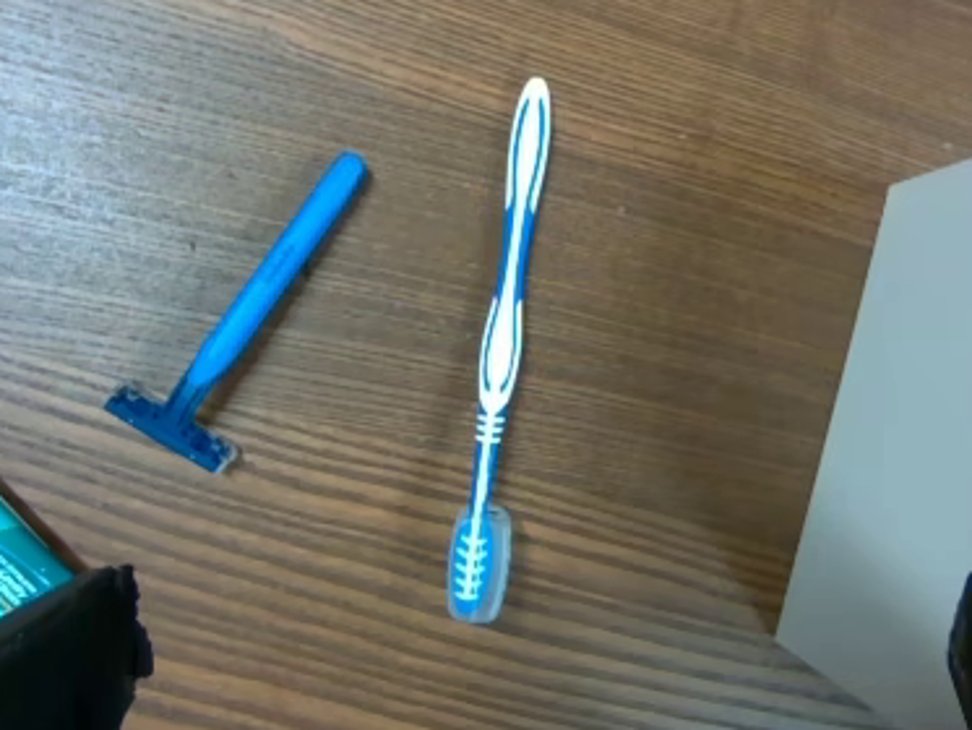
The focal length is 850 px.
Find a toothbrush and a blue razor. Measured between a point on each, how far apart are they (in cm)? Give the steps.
Toothbrush: at (478, 561), depth: about 27.4 cm
Blue razor: at (165, 418), depth: about 26.4 cm
Gap in the image plane: about 10.8 cm
Depth gap = 27.4 - 26.4 = 1.0 cm
Distance = sqrt(gap in the image plane^2 + depth gap^2) = sqrt(10.8^2 + 1.0^2) = 10.8 cm
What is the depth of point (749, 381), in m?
0.318
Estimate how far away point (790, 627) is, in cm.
30.8
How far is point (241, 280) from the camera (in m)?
0.283
